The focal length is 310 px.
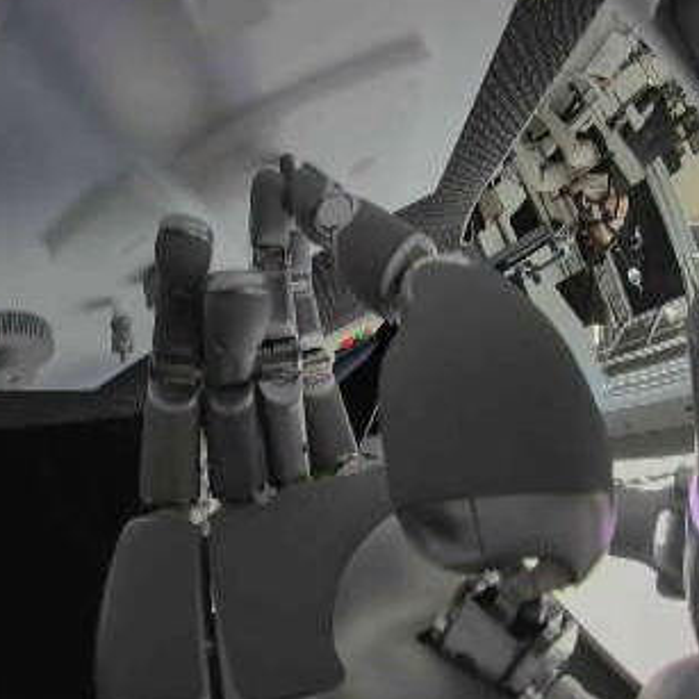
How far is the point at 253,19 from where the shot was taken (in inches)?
2.64

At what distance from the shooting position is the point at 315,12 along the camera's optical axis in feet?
0.24

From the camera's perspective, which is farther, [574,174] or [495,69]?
[574,174]

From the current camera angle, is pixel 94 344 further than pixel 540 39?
Yes

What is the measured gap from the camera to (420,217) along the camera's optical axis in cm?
31.1

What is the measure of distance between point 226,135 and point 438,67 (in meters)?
0.10

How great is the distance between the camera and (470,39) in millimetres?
107

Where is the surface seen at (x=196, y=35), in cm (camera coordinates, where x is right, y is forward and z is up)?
(-4.7, 6.4, 7.2)

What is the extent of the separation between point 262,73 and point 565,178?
8.344ft

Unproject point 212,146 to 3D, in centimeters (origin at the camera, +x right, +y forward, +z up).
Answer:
(-5.7, 10.6, 6.4)

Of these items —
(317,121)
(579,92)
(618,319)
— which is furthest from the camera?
(618,319)

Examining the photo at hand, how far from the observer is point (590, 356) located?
2.71 m

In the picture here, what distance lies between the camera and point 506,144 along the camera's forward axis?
0.25 m

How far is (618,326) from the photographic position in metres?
2.15

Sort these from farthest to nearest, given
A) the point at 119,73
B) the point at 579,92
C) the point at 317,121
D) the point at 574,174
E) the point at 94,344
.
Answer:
the point at 574,174, the point at 579,92, the point at 94,344, the point at 317,121, the point at 119,73

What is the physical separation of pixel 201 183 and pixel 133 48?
6.4 cm

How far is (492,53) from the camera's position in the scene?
12.0 centimetres

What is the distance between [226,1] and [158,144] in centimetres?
5.2

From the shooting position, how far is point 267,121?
108 mm

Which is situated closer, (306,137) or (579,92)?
(306,137)

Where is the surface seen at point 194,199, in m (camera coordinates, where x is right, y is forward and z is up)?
(-0.074, 0.127, 0.055)

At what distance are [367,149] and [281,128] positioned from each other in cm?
5.9
